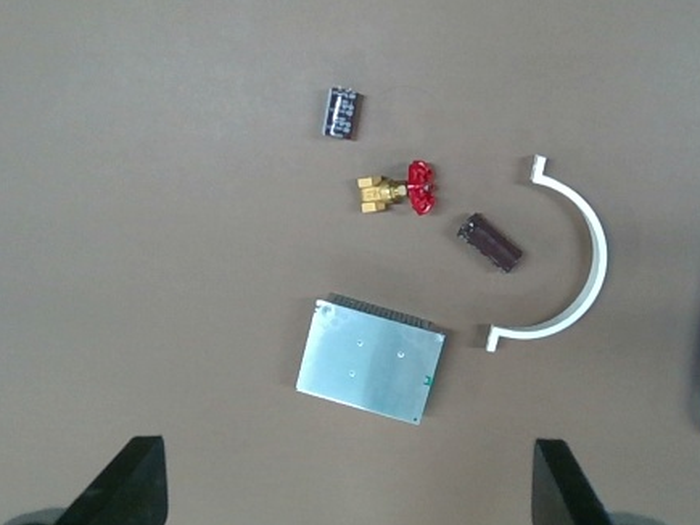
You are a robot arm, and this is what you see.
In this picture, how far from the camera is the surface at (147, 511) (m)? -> 0.146 meters
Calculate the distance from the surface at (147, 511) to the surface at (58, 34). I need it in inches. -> 24.7 inches
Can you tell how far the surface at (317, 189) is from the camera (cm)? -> 63.4 centimeters
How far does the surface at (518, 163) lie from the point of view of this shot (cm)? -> 59.9 centimeters
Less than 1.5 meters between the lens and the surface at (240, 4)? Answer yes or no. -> yes
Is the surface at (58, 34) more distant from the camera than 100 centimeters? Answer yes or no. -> no
